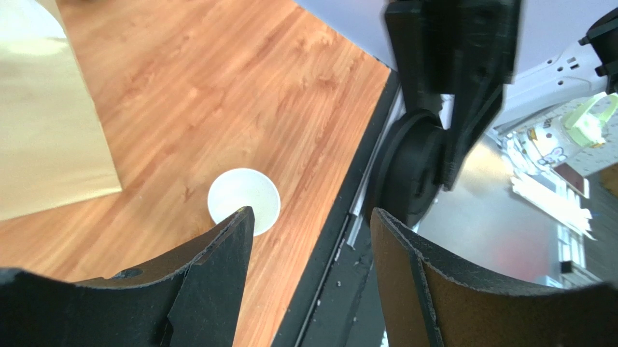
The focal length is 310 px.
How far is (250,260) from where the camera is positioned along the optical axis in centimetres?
44.7

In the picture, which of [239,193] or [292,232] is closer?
[239,193]

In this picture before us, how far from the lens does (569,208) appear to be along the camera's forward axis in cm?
78.9

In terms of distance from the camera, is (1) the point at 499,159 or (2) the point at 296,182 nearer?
(2) the point at 296,182

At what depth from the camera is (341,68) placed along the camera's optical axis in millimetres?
677

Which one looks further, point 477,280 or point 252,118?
point 252,118

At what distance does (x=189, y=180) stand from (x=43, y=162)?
0.601ft

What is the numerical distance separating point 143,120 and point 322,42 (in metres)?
0.412

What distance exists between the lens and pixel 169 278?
0.067m

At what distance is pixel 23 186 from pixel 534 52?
0.867 meters

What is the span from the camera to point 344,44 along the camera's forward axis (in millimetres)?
714

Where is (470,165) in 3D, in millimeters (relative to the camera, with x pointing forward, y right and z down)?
(716, 359, -26)

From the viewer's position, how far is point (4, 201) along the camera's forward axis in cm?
32.3

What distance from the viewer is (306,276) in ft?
1.553

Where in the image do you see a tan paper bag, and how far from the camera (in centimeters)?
[43,130], 25.0 centimeters

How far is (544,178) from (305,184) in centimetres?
66.8

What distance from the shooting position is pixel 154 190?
43.3 centimetres

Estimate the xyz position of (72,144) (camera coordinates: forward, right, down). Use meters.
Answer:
(0.284, -0.220, -0.029)
